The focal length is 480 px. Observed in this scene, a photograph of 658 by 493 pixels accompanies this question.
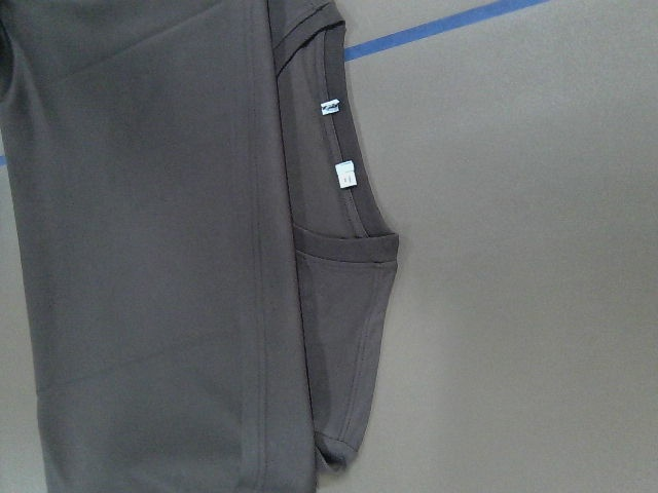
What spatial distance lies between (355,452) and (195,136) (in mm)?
276

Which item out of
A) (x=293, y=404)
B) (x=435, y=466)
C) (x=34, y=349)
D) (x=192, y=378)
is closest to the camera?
(x=435, y=466)

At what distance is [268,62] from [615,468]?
0.365 metres

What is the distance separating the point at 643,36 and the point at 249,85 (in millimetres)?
271

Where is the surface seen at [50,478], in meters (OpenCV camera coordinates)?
(-0.252, 0.211, 0.426)

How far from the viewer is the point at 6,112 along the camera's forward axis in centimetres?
47.5

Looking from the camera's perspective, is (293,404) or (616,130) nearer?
(616,130)

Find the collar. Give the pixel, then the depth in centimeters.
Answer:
[362,221], 34.1 centimeters

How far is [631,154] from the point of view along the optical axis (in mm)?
286

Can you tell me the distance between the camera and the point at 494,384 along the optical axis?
0.306m

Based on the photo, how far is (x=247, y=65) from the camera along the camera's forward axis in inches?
15.04

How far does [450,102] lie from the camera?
325 mm

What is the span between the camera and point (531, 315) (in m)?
0.301

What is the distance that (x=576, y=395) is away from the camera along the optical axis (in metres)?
0.289

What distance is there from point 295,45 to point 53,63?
0.256 meters

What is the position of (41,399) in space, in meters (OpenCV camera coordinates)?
(-0.266, 0.142, 0.436)

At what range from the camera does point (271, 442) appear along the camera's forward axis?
0.353 meters

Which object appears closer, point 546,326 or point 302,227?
point 546,326
